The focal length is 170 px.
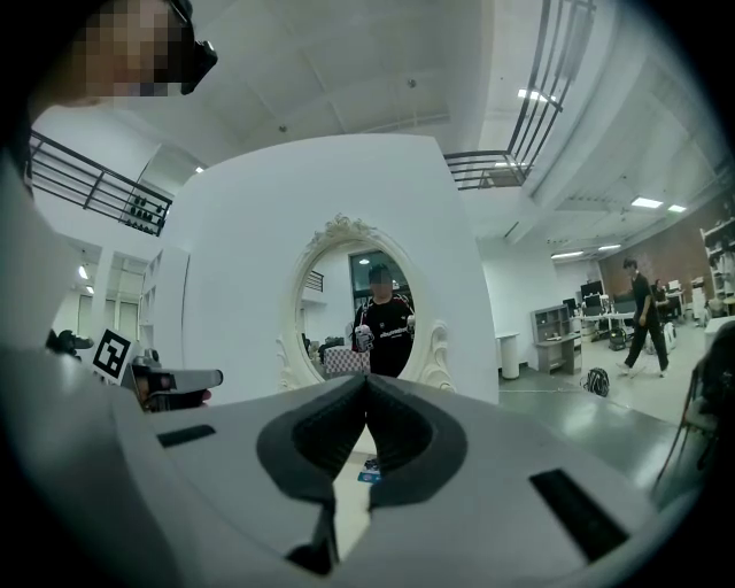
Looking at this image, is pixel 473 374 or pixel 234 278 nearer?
pixel 473 374

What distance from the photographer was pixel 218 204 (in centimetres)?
97.9

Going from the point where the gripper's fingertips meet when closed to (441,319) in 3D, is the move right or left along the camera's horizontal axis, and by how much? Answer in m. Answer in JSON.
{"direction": "right", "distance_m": 0.233}

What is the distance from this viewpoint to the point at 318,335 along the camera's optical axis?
0.66 m

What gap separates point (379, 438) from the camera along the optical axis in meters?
0.09

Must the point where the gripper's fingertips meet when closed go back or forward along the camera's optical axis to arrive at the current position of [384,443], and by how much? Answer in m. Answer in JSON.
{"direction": "back", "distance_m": 0.023}

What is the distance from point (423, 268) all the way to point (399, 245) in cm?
10.9

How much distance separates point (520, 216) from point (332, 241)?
9.488 ft

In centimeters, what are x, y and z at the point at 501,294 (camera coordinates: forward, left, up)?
(268.9, -240.8, -2.8)

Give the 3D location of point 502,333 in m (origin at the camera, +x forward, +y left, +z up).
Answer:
(2.472, -2.275, -0.690)

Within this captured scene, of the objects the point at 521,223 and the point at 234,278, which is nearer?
the point at 234,278

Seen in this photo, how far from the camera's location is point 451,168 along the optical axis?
2.22 metres

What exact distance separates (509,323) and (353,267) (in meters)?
3.27

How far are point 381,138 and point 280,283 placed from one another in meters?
0.85

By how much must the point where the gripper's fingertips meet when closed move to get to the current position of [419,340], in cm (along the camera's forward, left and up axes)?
(37.8, -15.7, -8.6)

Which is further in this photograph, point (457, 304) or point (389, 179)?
point (389, 179)

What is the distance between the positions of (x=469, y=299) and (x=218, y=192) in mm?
1843

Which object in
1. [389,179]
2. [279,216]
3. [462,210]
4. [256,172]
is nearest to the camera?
[462,210]

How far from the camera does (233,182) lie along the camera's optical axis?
1.00 m

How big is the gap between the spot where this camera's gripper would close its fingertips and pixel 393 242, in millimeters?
506

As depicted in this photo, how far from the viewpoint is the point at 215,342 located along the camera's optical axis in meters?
0.74

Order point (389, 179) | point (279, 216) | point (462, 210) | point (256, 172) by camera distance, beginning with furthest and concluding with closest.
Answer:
point (256, 172), point (279, 216), point (389, 179), point (462, 210)

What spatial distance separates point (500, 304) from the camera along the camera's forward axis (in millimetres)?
2671

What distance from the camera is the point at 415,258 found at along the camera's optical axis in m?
0.55

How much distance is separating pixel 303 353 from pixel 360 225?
20.42 inches

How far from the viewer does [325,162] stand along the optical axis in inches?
28.93

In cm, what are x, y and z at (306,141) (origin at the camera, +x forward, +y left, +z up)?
(83.6, 38.6, 93.9)
